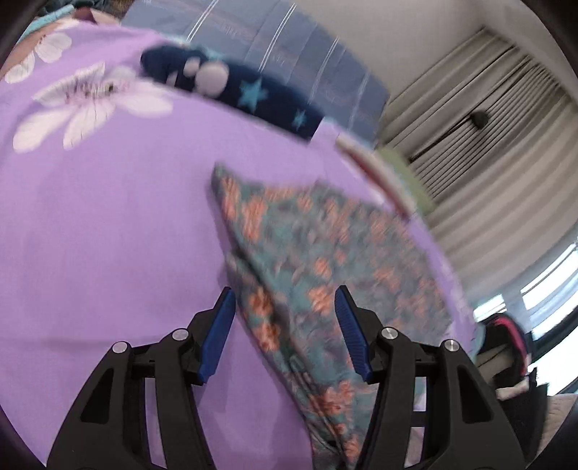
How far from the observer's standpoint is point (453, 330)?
398 mm

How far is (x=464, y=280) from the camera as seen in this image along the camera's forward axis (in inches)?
40.66

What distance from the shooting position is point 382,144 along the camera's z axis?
59.33 inches

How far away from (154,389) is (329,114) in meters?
1.176

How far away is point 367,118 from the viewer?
1.140 metres

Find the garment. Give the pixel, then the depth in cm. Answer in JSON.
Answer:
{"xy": [318, 260], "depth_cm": 19.0}

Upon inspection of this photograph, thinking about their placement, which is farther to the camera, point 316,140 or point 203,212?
point 316,140

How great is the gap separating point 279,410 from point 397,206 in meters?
0.534

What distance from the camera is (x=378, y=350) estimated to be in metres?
0.069

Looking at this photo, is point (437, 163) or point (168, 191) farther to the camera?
point (437, 163)

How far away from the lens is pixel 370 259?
268 millimetres

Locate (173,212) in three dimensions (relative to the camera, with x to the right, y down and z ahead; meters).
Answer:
(-0.076, -0.015, 0.135)

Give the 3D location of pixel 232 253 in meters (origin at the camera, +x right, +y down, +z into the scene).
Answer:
(-0.034, 0.011, 0.137)

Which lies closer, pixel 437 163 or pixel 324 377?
pixel 324 377

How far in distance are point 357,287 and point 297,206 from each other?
0.102 metres

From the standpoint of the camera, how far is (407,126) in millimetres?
1360

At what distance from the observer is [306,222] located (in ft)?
0.721

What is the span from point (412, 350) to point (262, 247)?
0.373ft
